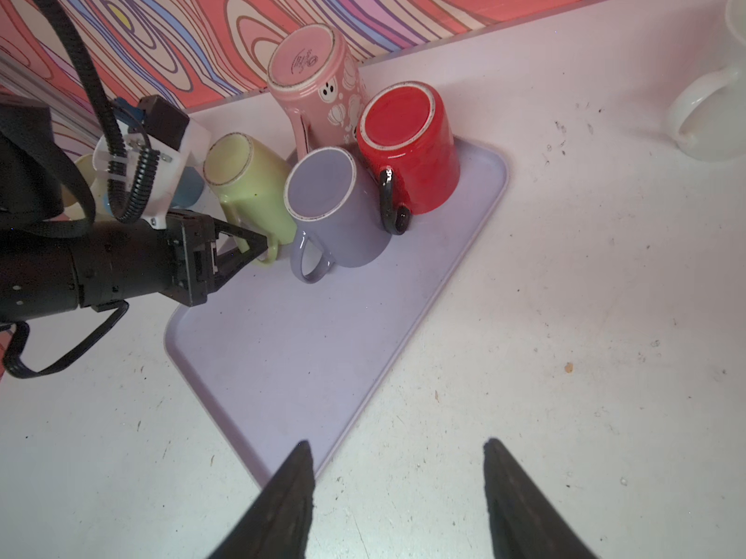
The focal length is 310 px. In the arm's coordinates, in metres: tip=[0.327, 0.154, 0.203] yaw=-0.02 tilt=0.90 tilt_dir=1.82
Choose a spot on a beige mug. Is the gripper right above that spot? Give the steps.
Beige mug: at (244, 169)
Going straight down, the gripper lands at: (462, 429)
Offset right in the image ≈ -0.167 m
Offset up in the image ≈ 0.210 m
Image right, in the arm's axes = (cos(yaw), sin(yaw)) = (cos(-0.02), sin(-0.02)) = (1.000, -0.020)
Image up, in the arm's axes = (-sin(yaw), cos(yaw)) = (0.020, 1.000)
Move = offset right · image right + offset up · image up = -0.167 · (1.000, -0.020) + 0.210 · (0.020, 1.000) = (-0.163, 0.213) m
Goal = tip + move = (0.327, 0.154) + (-0.163, 0.213) = (0.164, 0.367) m
Distance to move = √((-0.163)² + 0.213²) = 0.268 m
Lined up (within 0.02 m)? 0.268 ≥ 0.02, so no
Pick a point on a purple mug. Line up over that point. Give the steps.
Purple mug: at (331, 196)
Going straight down, the gripper lands at: (462, 429)
Offset right in the image ≈ -0.085 m
Offset up in the image ≈ 0.175 m
Image right, in the arm's axes = (cos(yaw), sin(yaw)) = (cos(-0.02), sin(-0.02)) = (1.000, -0.020)
Image up, in the arm's axes = (-sin(yaw), cos(yaw)) = (0.020, 1.000)
Move = offset right · image right + offset up · image up = -0.085 · (1.000, -0.020) + 0.175 · (0.020, 1.000) = (-0.082, 0.177) m
Goal = tip + move = (0.327, 0.154) + (-0.082, 0.177) = (0.245, 0.331) m
Distance to move = √((-0.082)² + 0.177²) = 0.195 m
Lined up before moving (within 0.02 m)? 0.195 ≥ 0.02, so no
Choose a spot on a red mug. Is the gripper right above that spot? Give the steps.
Red mug: at (405, 138)
Going straight down, the gripper lands at: (462, 429)
Offset right in the image ≈ -0.016 m
Offset up in the image ≈ 0.213 m
Image right, in the arm's axes = (cos(yaw), sin(yaw)) = (cos(-0.02), sin(-0.02)) = (1.000, -0.020)
Image up, in the arm's axes = (-sin(yaw), cos(yaw)) = (0.020, 1.000)
Move = offset right · image right + offset up · image up = -0.016 · (1.000, -0.020) + 0.213 · (0.020, 1.000) = (-0.012, 0.213) m
Goal = tip + move = (0.327, 0.154) + (-0.012, 0.213) = (0.315, 0.367) m
Distance to move = √((-0.012)² + 0.213²) = 0.213 m
Lined up (within 0.02 m)? 0.213 ≥ 0.02, so no
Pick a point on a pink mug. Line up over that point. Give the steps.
Pink mug: at (315, 84)
Going straight down, the gripper lands at: (462, 429)
Offset right in the image ≈ -0.090 m
Offset up in the image ≈ 0.268 m
Image right, in the arm's axes = (cos(yaw), sin(yaw)) = (cos(-0.02), sin(-0.02)) = (1.000, -0.020)
Image up, in the arm's axes = (-sin(yaw), cos(yaw)) = (0.020, 1.000)
Move = offset right · image right + offset up · image up = -0.090 · (1.000, -0.020) + 0.268 · (0.020, 1.000) = (-0.085, 0.270) m
Goal = tip + move = (0.327, 0.154) + (-0.085, 0.270) = (0.242, 0.424) m
Distance to move = √((-0.085)² + 0.270²) = 0.283 m
Lined up before moving (within 0.02 m)? 0.283 ≥ 0.02, so no
